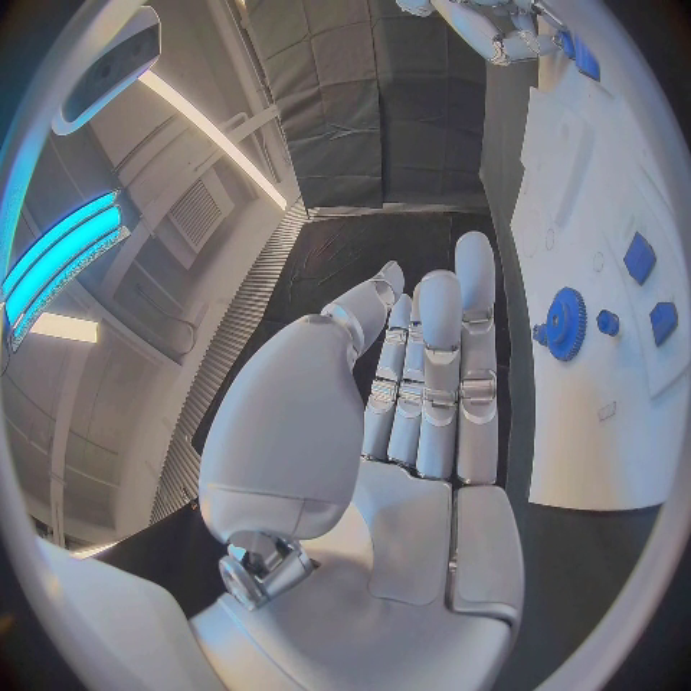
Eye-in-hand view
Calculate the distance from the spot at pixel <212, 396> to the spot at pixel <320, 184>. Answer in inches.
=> 53.6 inches
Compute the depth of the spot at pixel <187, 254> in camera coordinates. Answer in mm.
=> 1420 millimetres
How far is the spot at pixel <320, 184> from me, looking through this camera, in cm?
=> 121.6 centimetres
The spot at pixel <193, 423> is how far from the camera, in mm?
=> 1040 millimetres
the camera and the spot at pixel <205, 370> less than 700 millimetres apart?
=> no
